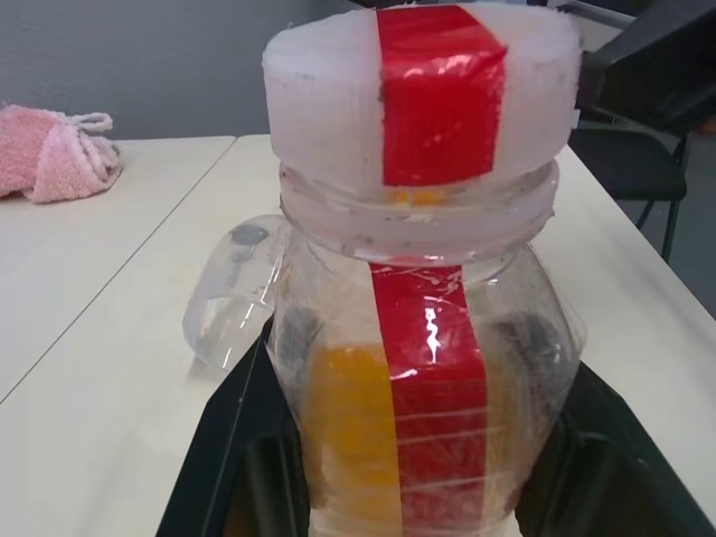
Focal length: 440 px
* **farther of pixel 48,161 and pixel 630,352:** pixel 48,161
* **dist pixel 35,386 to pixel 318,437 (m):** 0.254
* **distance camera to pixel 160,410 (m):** 0.225
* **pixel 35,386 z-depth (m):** 0.242
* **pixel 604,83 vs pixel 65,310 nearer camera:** pixel 604,83
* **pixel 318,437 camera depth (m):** 0.062
